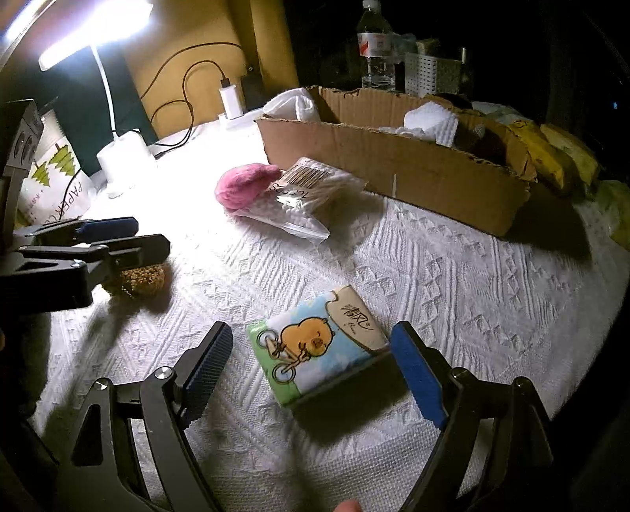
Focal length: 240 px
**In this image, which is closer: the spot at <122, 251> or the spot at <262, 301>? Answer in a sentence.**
Pretty sure it's the spot at <122, 251>.

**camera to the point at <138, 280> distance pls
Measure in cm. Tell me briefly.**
Maybe 15.3 centimeters.

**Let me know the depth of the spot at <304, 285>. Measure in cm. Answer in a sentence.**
It's about 16.7 centimeters away.

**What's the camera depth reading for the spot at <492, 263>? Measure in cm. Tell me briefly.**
15.7 centimeters or so.

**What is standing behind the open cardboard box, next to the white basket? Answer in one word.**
Bottle

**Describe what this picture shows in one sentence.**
Black gripper jaws with blue pads are spread on either side of a small packet with a cartoon bear on a bike, on a white textured cloth with a lit lamp, a cardboard box and other items behind it.

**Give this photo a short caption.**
Gripper reaching for a cartoon bear packet

